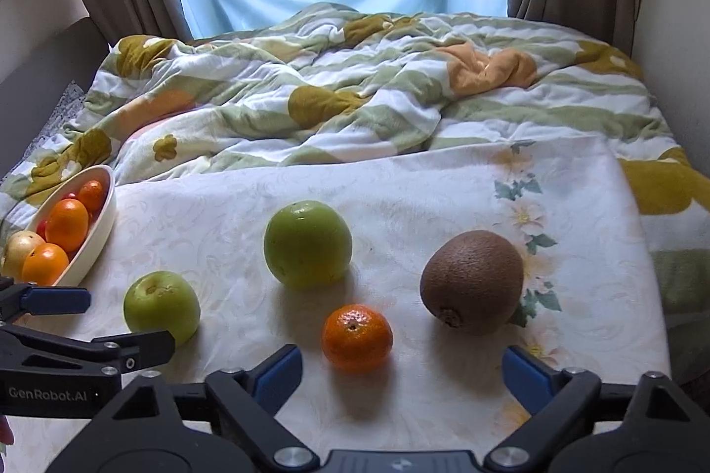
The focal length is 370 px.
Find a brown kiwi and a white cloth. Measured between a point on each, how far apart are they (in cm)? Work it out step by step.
Brown kiwi: at (470, 283), depth ≈ 17.4 cm
White cloth: at (440, 395), depth ≈ 17.9 cm
Gap in the image plane ≈ 5.9 cm
Depth gap = 17.9 - 17.4 = 0.5 cm
Distance = √(gap in the image plane² + depth gap²) = √(5.9² + 0.5²) = 5.9 cm
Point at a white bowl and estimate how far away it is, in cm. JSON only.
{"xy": [100, 227], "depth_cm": 24.5}
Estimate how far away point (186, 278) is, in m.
0.236
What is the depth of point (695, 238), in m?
0.315
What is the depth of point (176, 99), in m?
0.713
